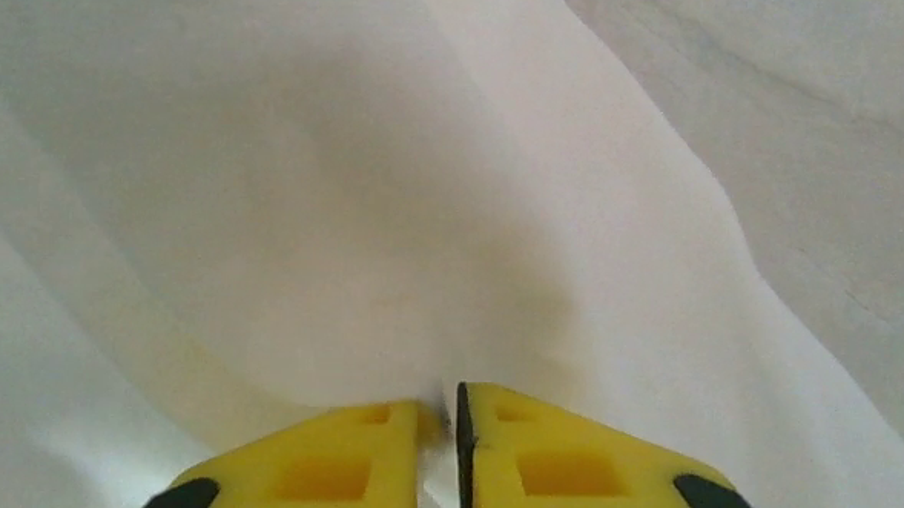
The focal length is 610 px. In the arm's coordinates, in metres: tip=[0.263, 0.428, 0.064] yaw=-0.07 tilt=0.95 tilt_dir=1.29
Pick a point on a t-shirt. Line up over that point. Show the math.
T-shirt: at (333, 125)
Spot straight below the gripper: (384, 437)
Offset right in the image ≈ -0.018 m
Offset up in the image ≈ 0.067 m
Image right, in the arm's axes = (cos(yaw), sin(yaw)) = (cos(-0.07), sin(-0.07)) = (0.998, -0.070)
Image up, in the arm's axes = (-sin(yaw), cos(yaw)) = (0.070, 0.998)
Move = offset right × image right + offset up × image up = -0.018 × (0.998, -0.070) + 0.067 × (0.070, 0.998) = (-0.013, 0.068) m
Target = tip + move = (0.263, 0.428) + (-0.013, 0.068) = (0.250, 0.496) m
Distance to move = √((-0.013)² + 0.068²) = 0.069 m
Lined up already (within 0.02 m)? 0.069 ≥ 0.02, so no
